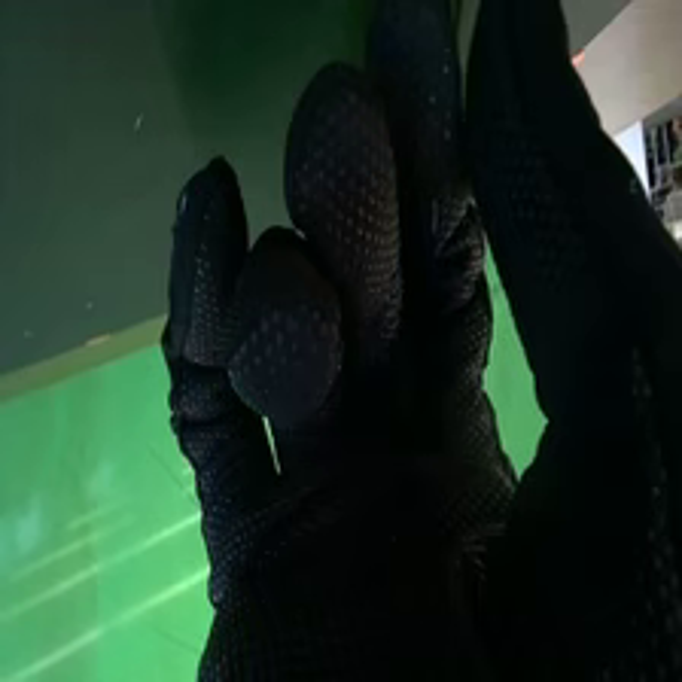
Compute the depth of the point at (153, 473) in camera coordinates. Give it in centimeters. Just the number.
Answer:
77.5
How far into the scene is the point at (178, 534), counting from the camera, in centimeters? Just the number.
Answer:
78.3
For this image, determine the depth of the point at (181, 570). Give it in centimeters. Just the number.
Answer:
78.3
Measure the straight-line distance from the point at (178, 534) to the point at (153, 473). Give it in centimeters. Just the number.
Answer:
9.6
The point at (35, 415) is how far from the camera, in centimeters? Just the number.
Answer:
73.6
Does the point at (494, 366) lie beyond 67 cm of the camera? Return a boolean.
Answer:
true
